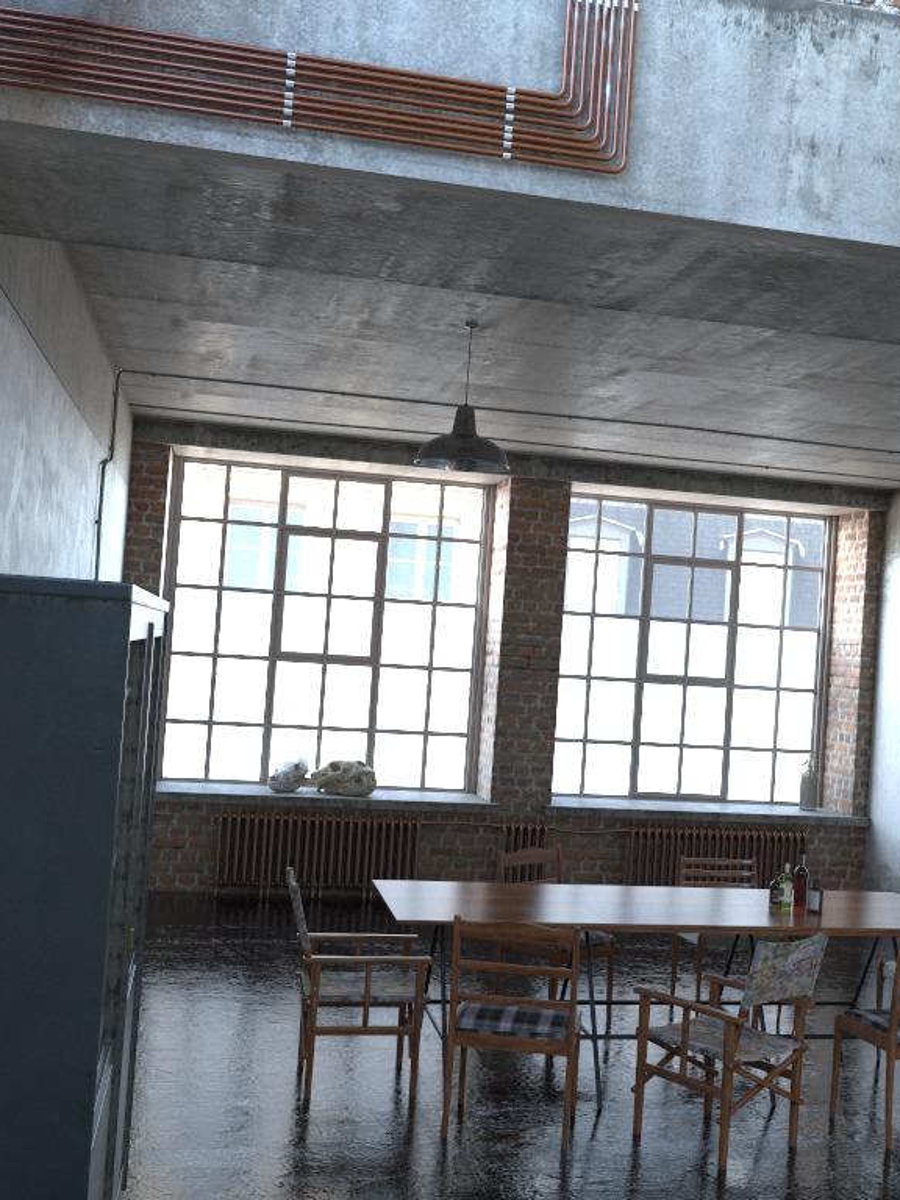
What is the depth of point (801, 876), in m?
7.516
